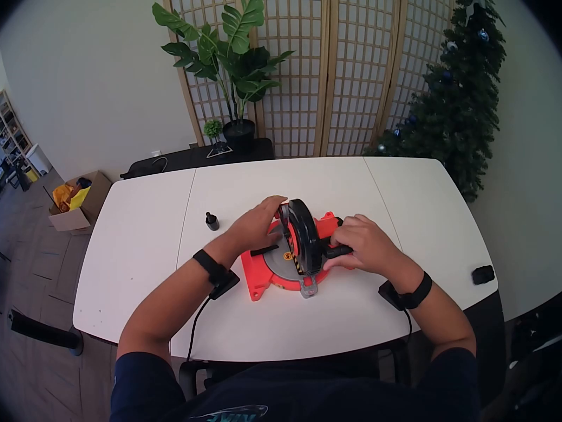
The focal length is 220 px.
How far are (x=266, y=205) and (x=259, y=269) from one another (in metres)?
0.139

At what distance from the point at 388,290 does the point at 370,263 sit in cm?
9.8

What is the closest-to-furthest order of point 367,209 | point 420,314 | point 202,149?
point 420,314
point 367,209
point 202,149

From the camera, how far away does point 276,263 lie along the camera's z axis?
0.460 m

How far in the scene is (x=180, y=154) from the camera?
1.287 meters

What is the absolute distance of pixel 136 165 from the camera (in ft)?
4.048

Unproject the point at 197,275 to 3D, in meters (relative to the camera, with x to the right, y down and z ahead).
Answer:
(-0.135, 0.105, 0.321)

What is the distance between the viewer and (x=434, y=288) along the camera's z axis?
0.291 meters

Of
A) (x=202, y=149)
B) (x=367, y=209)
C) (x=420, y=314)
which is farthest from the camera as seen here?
(x=202, y=149)

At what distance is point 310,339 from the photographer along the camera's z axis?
416 mm

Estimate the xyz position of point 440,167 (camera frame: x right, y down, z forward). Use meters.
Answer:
(0.675, -0.186, 0.710)

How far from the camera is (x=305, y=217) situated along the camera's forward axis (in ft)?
1.144

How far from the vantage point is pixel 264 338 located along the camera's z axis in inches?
16.39

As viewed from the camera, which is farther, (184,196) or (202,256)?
(184,196)

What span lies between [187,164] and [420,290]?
1230 mm

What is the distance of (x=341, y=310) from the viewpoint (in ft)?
1.441

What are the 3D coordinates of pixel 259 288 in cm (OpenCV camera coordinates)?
(-4.6, 16.5, 44.1)

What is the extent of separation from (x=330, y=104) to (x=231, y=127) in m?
0.596

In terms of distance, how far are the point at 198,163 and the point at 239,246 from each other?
92.7 centimetres

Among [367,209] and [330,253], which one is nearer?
[330,253]

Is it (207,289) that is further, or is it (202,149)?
(202,149)

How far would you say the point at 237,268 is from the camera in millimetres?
474

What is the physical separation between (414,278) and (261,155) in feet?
3.897
